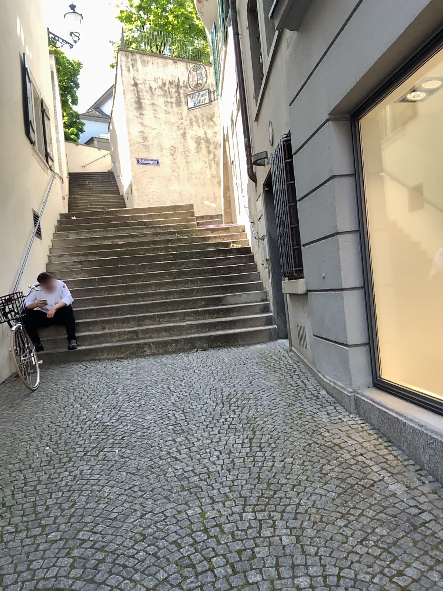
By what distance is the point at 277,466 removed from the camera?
2.79 metres

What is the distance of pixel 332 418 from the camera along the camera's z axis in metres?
3.45

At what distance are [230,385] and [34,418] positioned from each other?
1719 millimetres

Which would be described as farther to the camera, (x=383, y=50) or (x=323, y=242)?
(x=323, y=242)

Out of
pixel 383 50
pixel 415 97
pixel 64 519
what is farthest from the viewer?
pixel 415 97

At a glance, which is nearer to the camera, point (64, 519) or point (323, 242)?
point (64, 519)

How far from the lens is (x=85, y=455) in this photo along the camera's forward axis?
10.6ft

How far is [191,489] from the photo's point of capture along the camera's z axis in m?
2.62

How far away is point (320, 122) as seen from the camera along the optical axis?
11.8 feet

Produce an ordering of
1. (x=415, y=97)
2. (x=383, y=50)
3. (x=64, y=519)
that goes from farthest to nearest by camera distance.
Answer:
(x=415, y=97) → (x=383, y=50) → (x=64, y=519)

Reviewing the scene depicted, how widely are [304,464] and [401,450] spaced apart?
22.0 inches

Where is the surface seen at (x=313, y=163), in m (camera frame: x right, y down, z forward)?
(0.72, -1.02, 3.86)

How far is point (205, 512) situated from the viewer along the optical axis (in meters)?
2.37

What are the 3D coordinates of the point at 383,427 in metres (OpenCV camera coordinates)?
(0.99, 0.82, 3.03)

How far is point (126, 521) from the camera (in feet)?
7.72

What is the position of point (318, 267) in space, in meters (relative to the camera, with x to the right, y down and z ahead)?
(0.77, -0.21, 3.95)

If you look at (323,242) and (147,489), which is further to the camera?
(323,242)

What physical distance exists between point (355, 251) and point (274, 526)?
1998 millimetres

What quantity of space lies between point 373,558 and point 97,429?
7.69ft

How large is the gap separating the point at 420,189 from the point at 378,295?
2.72ft

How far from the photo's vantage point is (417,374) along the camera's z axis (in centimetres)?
356

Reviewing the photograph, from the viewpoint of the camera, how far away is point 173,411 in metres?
3.98

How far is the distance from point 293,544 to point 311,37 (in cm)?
338
